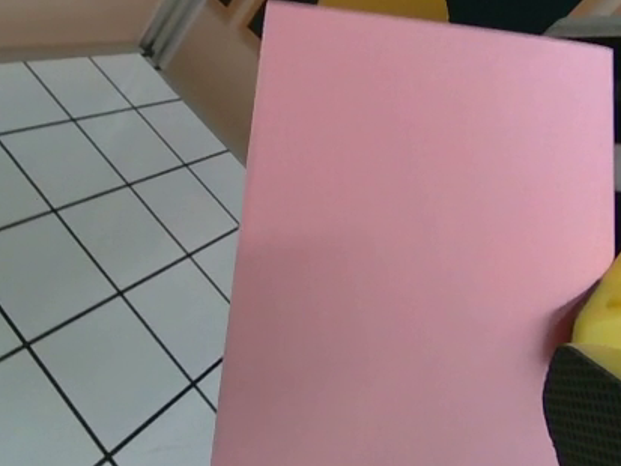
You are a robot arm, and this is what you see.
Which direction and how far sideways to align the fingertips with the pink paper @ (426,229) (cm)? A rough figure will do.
My estimate is 4 cm right.

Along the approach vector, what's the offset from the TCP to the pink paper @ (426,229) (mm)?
The pink paper @ (426,229): 54 mm.

